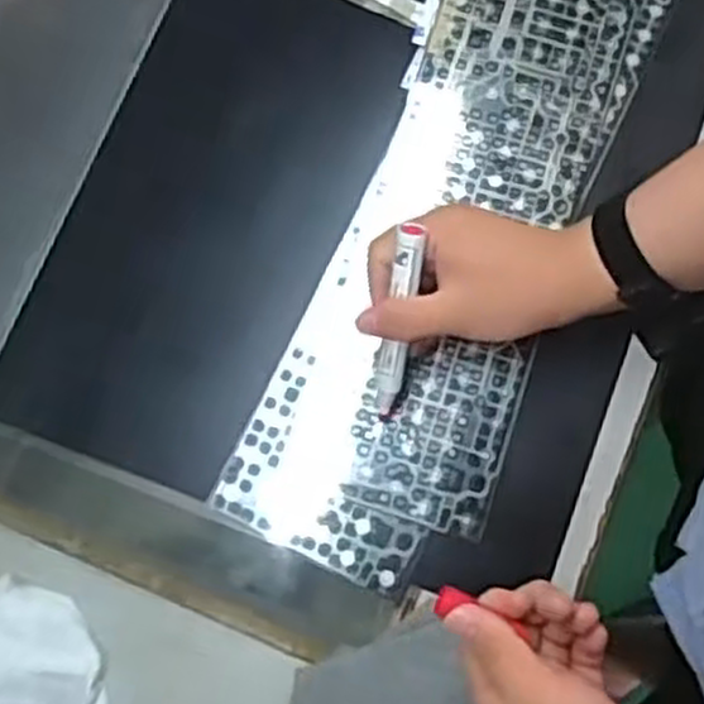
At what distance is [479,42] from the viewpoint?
2.045ft

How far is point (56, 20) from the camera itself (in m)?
0.655

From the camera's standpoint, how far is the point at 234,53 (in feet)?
2.017

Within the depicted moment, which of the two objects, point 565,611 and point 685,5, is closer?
point 565,611

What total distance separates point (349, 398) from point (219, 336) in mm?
102

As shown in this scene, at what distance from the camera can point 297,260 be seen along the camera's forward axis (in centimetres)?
64.7

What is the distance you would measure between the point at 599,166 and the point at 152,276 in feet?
0.955

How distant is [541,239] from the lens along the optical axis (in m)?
0.523

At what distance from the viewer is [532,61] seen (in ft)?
2.031

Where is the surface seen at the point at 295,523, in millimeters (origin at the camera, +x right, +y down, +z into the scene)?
(-32, 98, 594)

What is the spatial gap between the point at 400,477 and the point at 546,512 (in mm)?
88

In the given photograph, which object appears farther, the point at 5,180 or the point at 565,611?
the point at 5,180

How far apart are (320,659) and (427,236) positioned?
0.245 m

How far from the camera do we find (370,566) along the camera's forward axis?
0.585m

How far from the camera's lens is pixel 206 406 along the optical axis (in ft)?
2.095

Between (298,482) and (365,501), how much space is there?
41 millimetres

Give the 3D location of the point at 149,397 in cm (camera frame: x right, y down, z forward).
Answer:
(-12.3, 2.6, 63.2)

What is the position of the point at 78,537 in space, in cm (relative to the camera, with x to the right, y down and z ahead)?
(-15.8, 10.6, 61.3)

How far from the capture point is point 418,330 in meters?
0.531

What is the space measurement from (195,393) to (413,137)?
8.38 inches
